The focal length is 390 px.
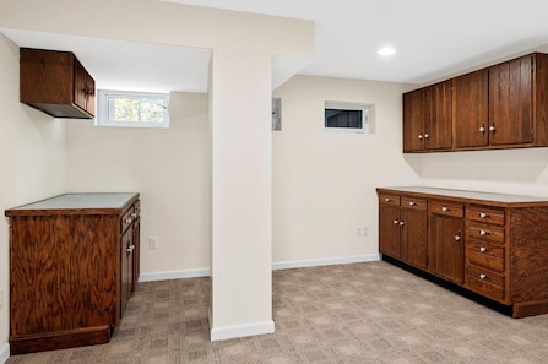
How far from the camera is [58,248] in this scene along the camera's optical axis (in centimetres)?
281

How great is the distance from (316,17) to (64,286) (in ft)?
8.43

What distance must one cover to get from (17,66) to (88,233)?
125cm

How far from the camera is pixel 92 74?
3.75 metres

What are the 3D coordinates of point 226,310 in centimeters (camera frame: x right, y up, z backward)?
(-33, -92, -291)

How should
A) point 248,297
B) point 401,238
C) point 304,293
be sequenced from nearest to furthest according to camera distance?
point 248,297
point 304,293
point 401,238

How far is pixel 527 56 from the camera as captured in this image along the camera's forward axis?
309cm

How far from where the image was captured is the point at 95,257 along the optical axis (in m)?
2.85

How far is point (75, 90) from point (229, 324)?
210 centimetres

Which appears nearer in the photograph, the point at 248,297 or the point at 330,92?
the point at 248,297

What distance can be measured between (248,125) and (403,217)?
2462mm

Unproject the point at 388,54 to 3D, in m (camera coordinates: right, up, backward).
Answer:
(1.14, 1.27, -3.75)

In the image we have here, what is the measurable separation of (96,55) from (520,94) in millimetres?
3476

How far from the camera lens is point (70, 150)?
4207 millimetres

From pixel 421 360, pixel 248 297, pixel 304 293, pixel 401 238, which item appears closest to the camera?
pixel 421 360

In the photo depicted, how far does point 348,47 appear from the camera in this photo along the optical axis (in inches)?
140

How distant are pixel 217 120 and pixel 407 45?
1931 millimetres

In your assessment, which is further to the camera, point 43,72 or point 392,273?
point 392,273

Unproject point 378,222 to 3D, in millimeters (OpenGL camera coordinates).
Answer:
(1372, -528, -5005)

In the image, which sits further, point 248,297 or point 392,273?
point 392,273

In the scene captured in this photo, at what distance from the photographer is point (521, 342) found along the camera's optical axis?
2587mm

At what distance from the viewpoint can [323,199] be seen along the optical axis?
4841 mm

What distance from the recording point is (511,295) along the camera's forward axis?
2981 mm
